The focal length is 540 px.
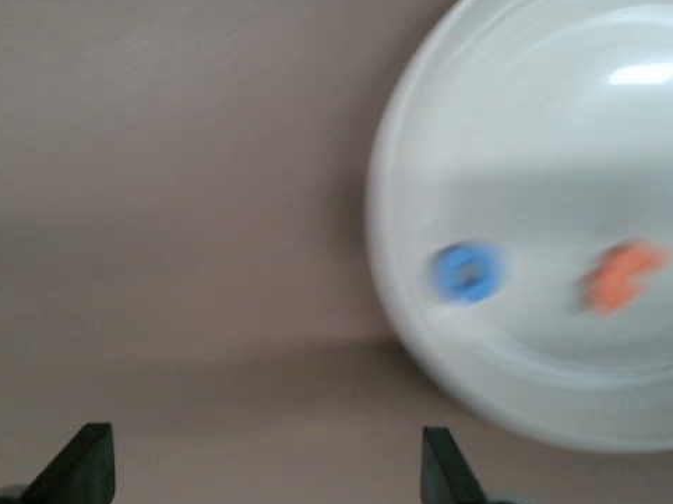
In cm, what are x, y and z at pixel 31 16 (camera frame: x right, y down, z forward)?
(-13.0, -10.1, 22.0)

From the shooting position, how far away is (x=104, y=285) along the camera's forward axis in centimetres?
24.8

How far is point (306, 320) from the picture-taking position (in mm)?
245

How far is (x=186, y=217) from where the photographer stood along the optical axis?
23.7cm

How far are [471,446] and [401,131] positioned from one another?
0.150m

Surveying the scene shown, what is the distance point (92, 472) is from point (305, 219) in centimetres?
13.1

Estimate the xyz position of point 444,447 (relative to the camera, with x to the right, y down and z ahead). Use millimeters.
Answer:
(27, 49, 136)

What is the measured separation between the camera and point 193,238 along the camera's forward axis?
239 mm

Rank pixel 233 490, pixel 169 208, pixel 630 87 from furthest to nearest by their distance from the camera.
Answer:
pixel 233 490 > pixel 169 208 > pixel 630 87

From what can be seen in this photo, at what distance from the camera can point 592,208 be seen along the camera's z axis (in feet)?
0.721

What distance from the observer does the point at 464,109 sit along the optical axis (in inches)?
8.23

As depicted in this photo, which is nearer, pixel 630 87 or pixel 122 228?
pixel 630 87

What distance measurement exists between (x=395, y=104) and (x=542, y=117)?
61mm

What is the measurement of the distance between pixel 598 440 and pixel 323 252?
137 millimetres

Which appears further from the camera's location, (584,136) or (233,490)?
(233,490)

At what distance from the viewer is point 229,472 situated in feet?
0.881

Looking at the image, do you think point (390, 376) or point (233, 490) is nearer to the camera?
point (390, 376)

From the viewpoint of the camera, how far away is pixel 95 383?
0.261 m

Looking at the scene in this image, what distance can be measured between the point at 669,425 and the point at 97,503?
218mm

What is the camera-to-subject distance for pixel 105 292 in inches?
9.81

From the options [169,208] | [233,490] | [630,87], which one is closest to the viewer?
[630,87]

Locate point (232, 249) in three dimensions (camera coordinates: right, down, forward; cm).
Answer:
(-4.7, -0.1, 23.9)

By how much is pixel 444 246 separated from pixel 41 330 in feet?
0.642
